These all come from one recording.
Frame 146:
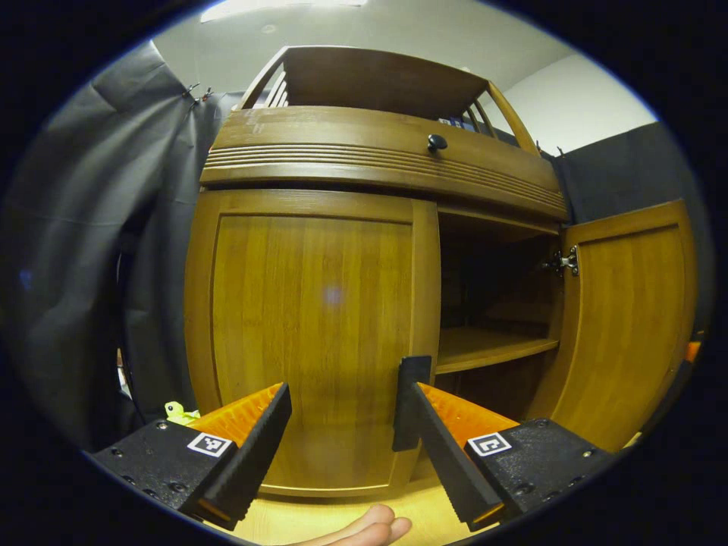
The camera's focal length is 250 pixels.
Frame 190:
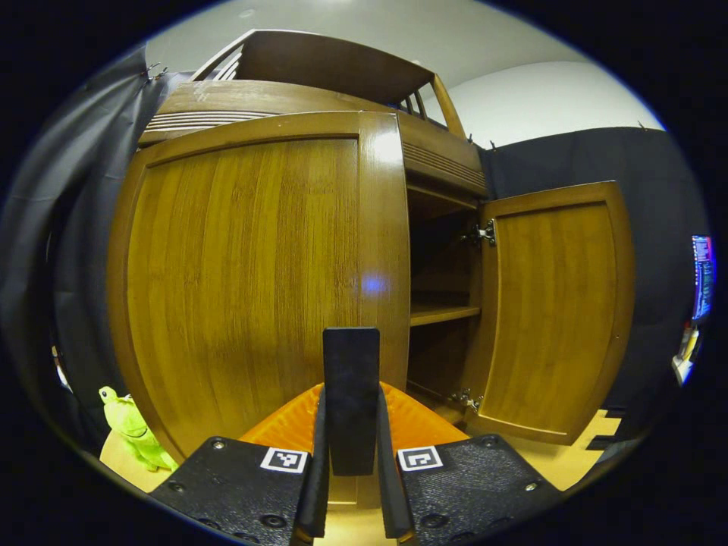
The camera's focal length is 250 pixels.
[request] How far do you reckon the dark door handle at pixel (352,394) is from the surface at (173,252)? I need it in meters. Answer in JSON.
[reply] {"estimate_m": 0.156}
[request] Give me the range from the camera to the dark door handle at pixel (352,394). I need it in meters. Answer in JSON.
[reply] {"estimate_m": 0.107}
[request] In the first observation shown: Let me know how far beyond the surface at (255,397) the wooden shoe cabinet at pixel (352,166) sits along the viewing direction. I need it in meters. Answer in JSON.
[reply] {"estimate_m": 0.117}
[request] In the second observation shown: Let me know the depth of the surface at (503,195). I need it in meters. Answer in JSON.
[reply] {"estimate_m": 1.095}
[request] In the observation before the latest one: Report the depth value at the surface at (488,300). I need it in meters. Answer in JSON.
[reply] {"estimate_m": 0.534}
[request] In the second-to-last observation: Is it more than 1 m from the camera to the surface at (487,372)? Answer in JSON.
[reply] {"estimate": false}
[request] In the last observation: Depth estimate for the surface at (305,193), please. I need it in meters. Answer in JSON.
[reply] {"estimate_m": 0.151}
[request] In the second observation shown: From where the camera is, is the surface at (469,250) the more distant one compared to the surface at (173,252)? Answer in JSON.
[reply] {"estimate": true}
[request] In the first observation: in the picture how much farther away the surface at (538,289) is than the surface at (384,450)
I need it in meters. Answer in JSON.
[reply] {"estimate_m": 0.152}
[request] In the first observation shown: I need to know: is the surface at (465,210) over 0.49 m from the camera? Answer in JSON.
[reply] {"estimate": false}
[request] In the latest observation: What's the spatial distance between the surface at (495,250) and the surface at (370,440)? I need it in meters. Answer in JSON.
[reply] {"estimate_m": 0.381}
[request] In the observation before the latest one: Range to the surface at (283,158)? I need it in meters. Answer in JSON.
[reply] {"estimate_m": 0.220}
